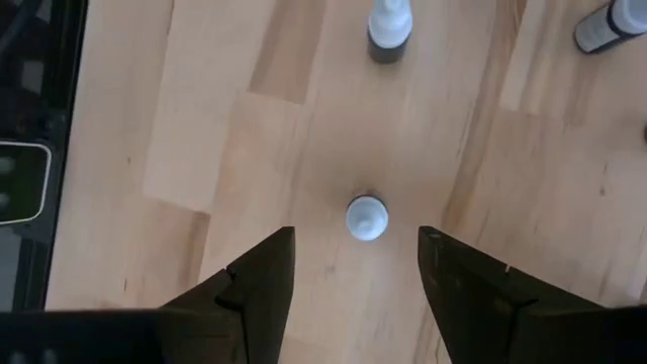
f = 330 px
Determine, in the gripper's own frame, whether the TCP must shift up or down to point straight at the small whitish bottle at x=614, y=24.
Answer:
Up
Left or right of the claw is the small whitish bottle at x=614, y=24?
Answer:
Right
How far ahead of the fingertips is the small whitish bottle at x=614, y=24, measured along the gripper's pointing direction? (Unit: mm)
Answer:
About 48 millimeters
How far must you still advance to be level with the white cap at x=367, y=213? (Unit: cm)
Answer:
About 2.6 centimeters
